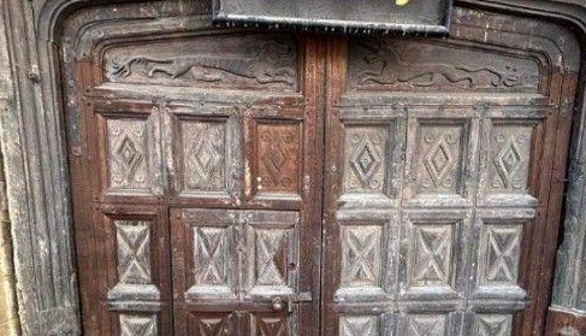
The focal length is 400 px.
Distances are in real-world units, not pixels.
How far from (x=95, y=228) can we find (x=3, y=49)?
92cm

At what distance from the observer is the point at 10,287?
1909 millimetres

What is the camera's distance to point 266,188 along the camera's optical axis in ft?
7.25

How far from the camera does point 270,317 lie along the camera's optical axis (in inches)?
86.1

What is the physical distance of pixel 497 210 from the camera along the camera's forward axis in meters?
2.23

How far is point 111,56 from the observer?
2178 mm

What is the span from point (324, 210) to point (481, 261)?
3.12ft

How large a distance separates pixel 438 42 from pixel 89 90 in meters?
1.82

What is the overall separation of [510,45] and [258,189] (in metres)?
1.52

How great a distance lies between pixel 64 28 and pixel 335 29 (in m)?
1.34

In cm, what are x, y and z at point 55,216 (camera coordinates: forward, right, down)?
(203, -120, 26)

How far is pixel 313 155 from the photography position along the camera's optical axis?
2.22 m

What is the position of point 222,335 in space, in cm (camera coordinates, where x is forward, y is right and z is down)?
(218, -40, 96)

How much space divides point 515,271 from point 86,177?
2.42 metres

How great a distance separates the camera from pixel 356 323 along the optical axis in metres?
2.22

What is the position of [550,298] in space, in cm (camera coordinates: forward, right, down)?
(223, 147, 76)

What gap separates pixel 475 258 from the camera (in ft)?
7.33

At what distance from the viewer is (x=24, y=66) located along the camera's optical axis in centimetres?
198
